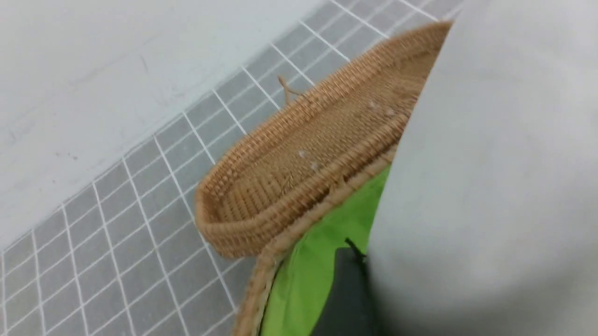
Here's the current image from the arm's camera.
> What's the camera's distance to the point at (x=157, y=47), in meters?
0.491
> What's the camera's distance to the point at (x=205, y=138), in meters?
0.503
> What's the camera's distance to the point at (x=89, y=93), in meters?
0.481
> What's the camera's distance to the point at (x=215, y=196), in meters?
0.371
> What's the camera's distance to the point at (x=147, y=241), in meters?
0.443
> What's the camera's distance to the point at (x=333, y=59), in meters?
0.500
